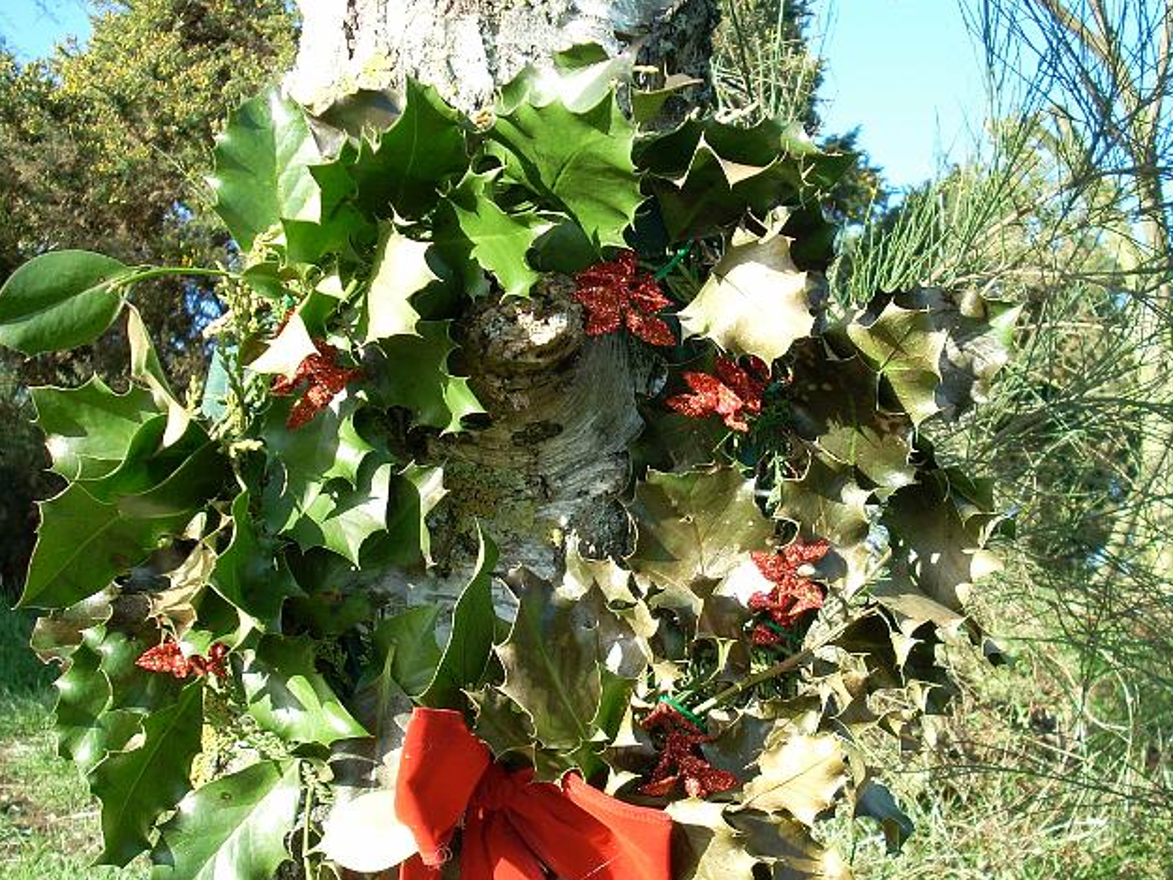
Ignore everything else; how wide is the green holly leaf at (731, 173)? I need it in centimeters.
3.7 cm

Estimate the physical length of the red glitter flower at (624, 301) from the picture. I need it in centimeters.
4.1 cm

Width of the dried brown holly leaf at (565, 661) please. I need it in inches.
1.9 in

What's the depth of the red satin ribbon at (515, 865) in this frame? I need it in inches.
23.8 in

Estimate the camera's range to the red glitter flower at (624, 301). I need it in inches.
25.1 in

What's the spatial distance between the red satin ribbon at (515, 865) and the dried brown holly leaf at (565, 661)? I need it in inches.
2.8 in

